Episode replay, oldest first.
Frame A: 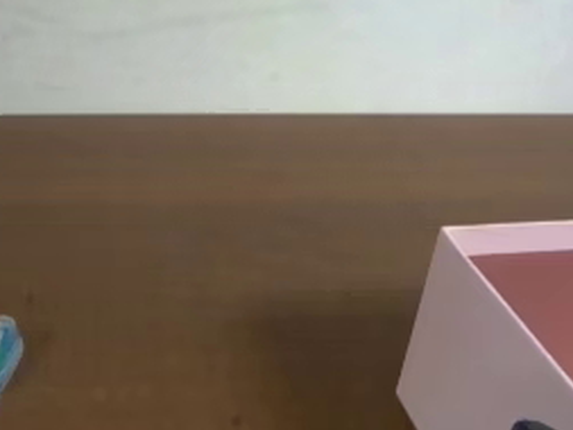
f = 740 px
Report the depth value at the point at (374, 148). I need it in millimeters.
606
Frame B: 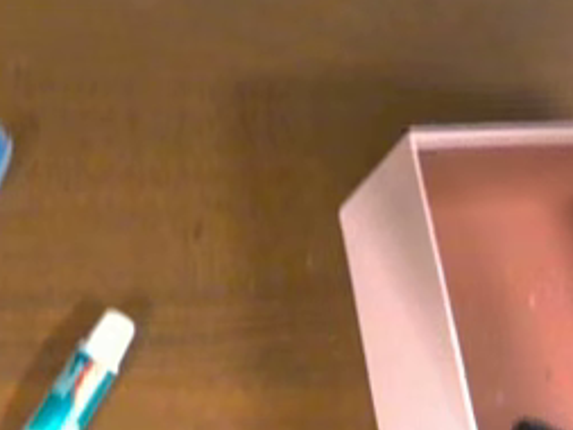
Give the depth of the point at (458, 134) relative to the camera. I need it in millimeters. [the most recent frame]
337
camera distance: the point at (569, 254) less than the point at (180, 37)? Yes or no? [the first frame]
Yes.
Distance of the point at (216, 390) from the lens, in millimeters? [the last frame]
359
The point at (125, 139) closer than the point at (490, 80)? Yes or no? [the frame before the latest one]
Yes.
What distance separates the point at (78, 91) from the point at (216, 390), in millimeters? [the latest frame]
181
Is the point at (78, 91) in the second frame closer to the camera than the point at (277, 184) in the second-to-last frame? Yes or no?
Yes.
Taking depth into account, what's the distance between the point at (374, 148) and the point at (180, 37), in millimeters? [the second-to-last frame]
180
